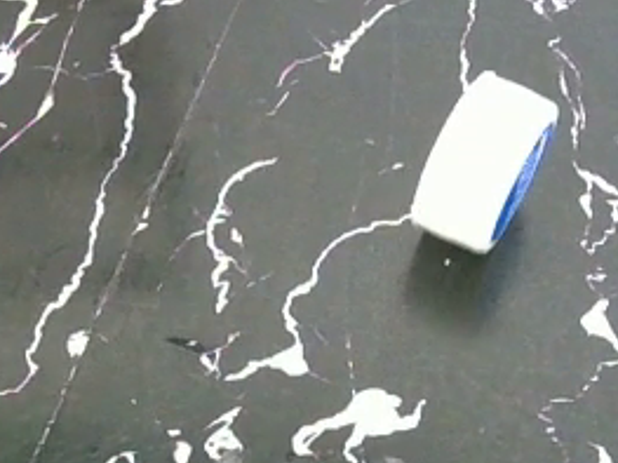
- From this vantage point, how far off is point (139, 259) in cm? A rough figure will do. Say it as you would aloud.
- eighteen centimetres
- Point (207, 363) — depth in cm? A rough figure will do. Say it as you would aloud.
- seventeen centimetres
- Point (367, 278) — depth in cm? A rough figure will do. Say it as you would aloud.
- eighteen centimetres
